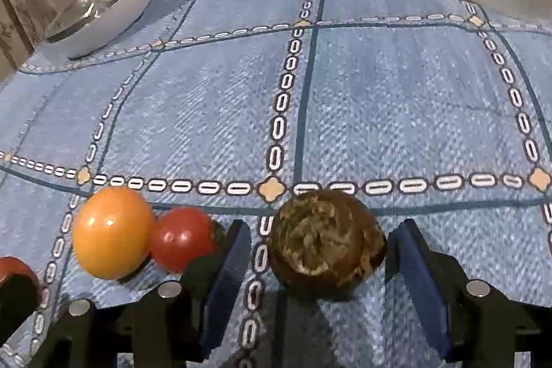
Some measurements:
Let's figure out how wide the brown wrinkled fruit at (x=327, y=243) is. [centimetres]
4.1
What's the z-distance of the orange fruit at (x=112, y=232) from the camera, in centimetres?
10.9
